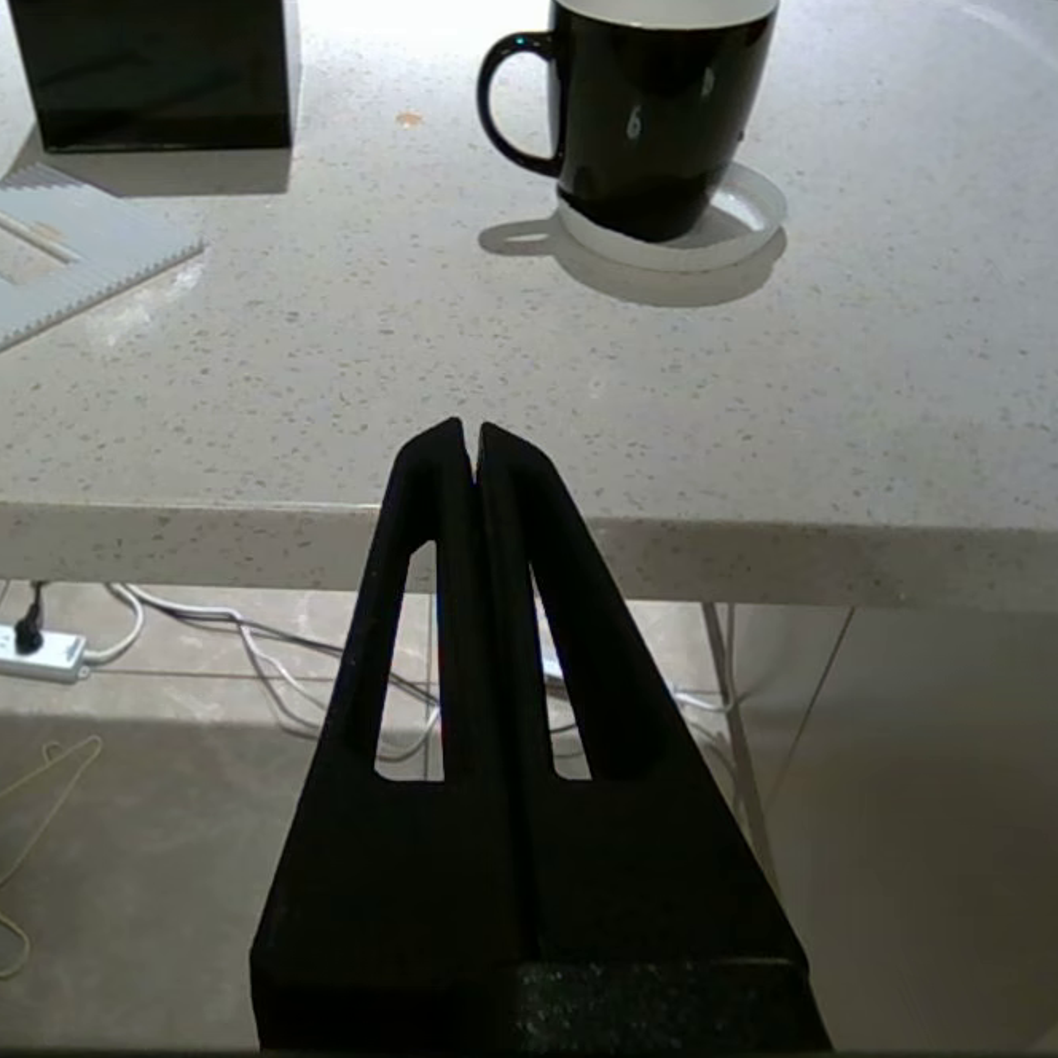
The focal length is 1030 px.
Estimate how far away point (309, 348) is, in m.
0.414
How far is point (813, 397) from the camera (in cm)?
38.7
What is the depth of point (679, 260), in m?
0.450
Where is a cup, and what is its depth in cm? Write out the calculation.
Position in the image: (654, 96)
Endpoints: (503, 40), (746, 127)
Span in the image = √((746 − 503)² + (127 − 40)²) = 258 px
Actual span ≈ 11.0 cm
Distance = focal length × actual span / span in the image = 1030 × 11.0 / 258 = 43.9 cm
